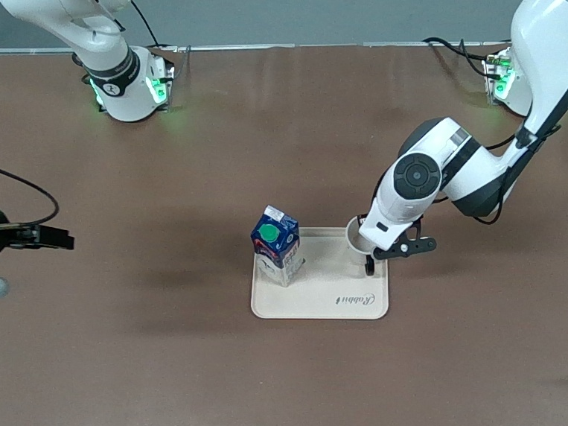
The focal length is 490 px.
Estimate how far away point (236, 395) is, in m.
1.037
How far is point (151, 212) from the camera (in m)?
1.191
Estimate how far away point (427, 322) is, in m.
1.079
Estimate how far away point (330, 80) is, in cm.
130.7
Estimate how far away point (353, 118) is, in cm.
126.8
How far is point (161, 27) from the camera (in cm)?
245.1
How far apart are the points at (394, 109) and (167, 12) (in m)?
1.763
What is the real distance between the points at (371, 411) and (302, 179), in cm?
57.4
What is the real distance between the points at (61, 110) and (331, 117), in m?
0.719
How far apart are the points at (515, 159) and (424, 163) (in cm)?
13.6
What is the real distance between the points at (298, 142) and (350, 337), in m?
0.511
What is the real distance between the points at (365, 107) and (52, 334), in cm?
92.3
